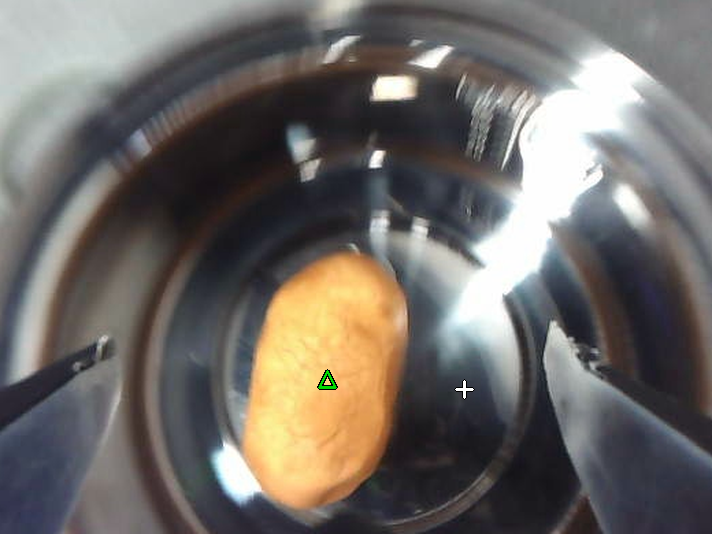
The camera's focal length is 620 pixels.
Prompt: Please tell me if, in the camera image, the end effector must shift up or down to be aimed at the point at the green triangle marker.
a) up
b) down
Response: b)

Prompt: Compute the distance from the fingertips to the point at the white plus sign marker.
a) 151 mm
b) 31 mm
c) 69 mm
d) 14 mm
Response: a)

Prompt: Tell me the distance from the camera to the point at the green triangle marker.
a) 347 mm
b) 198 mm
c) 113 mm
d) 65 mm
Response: b)

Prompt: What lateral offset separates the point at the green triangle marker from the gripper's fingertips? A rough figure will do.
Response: 3 mm to the left.

